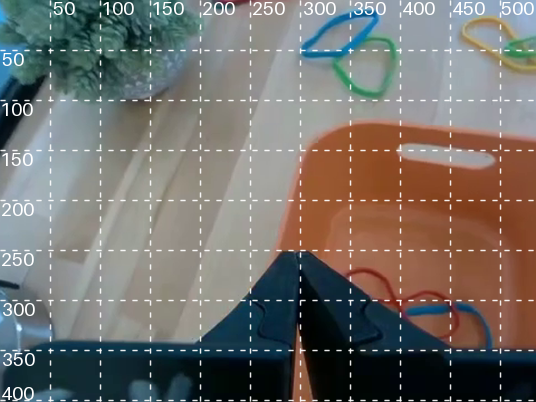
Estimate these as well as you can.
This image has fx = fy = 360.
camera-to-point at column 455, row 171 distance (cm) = 21
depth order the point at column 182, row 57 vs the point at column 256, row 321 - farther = point at column 182, row 57
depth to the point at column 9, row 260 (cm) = 28
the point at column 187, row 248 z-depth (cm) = 27
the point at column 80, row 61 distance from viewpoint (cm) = 24
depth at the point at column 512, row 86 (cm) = 28
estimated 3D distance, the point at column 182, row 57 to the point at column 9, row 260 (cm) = 22
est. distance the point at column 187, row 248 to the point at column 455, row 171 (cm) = 18
